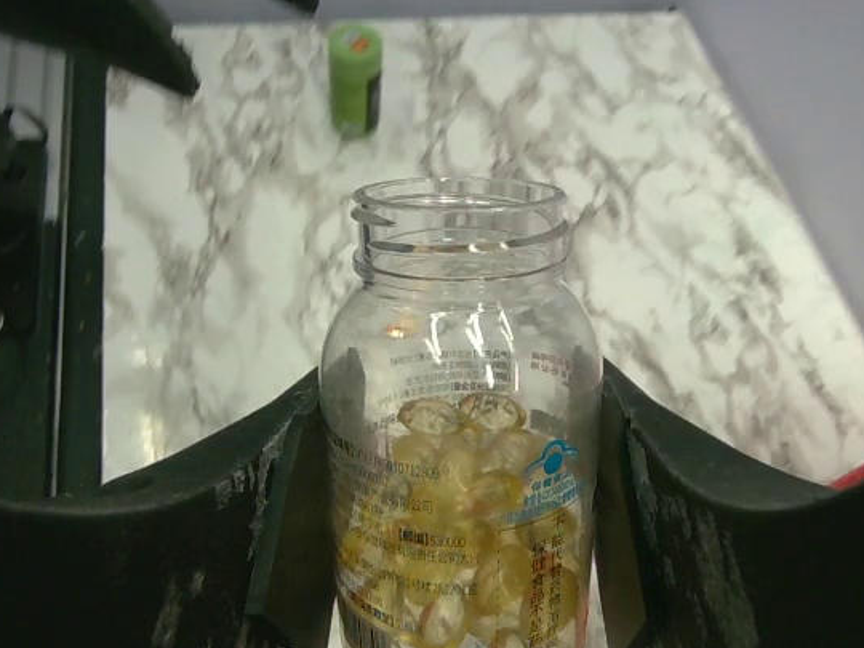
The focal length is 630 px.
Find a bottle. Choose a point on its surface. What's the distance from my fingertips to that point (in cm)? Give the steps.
Where the fingertips would meet: pixel (468, 368), depth ≈ 14.9 cm
Bottle: pixel (463, 368), depth ≈ 9.6 cm
Forward = object depth - fingertip depth = 9.6 - 14.9 = -5.3 cm
Right of the fingertips ≈ 0.1 cm
Down from the fingertips ≈ -0.7 cm
Straight-line distance = √(forward² + right² + down²) = √((-5.3)² + 0.1² + (-0.7)²) = 5.3 cm
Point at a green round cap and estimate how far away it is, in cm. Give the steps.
Location: (356, 45)
Edges: (355, 23), (355, 79)
Size in pixels = 79 - 23 = 56 px
Physical size ≈ 5.3 cm
Distance from the camera = focal length × physical size / size in pixels = 630 × 5.3 / 56 = 59.6 cm
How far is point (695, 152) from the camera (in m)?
0.734
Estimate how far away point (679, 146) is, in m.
0.733
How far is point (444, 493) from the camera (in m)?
0.095
